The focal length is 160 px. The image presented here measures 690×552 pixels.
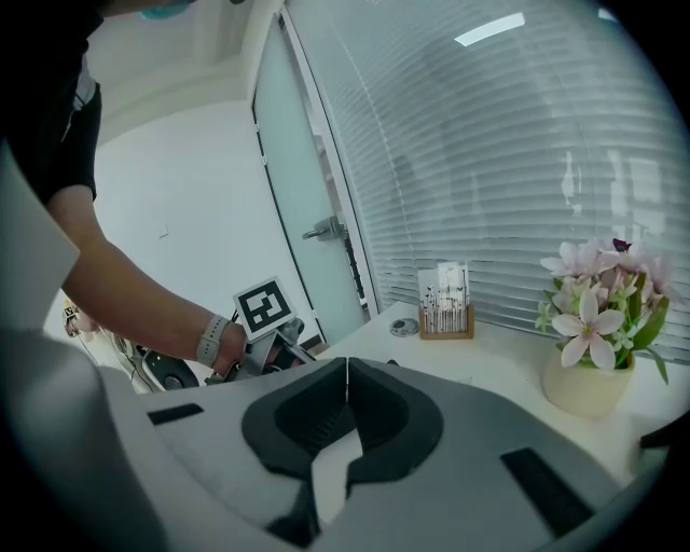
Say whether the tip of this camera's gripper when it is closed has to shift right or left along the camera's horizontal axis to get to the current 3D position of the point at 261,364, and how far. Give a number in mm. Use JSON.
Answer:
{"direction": "left", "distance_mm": 89}

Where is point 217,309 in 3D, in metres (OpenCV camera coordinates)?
(-1.016, 0.271, 1.094)

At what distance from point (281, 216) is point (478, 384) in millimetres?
1320

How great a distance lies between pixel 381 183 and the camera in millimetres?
371

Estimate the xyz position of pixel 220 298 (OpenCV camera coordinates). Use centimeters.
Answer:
(-97.8, 17.4, 109.9)

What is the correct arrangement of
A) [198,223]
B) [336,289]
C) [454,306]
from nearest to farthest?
[454,306] < [336,289] < [198,223]

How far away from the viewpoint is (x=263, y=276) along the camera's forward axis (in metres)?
1.229

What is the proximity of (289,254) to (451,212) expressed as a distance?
1213mm

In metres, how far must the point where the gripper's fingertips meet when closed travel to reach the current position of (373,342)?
0.245

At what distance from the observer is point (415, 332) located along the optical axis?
1.020 ft

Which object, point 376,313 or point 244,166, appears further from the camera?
point 244,166

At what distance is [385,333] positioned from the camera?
0.340 metres

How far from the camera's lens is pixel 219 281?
1082 mm

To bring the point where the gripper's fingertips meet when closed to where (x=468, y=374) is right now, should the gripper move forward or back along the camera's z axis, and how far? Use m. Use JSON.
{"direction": "forward", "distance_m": 0.081}

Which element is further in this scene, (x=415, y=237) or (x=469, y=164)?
(x=415, y=237)

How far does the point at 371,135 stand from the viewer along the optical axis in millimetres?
324

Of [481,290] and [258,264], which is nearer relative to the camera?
[481,290]

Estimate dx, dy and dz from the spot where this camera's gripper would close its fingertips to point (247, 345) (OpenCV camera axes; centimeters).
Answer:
(-10.7, 2.8, 5.9)

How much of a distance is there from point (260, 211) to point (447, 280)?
1322 mm

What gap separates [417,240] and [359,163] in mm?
263

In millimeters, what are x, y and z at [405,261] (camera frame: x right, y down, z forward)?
(158, -38, 408)

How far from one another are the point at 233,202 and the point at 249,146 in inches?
19.46

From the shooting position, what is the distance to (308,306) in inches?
55.25

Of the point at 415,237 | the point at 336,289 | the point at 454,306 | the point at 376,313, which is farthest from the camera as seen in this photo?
the point at 336,289

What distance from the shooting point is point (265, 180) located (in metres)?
1.115

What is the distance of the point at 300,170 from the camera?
61.4 cm

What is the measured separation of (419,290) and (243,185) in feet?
4.606
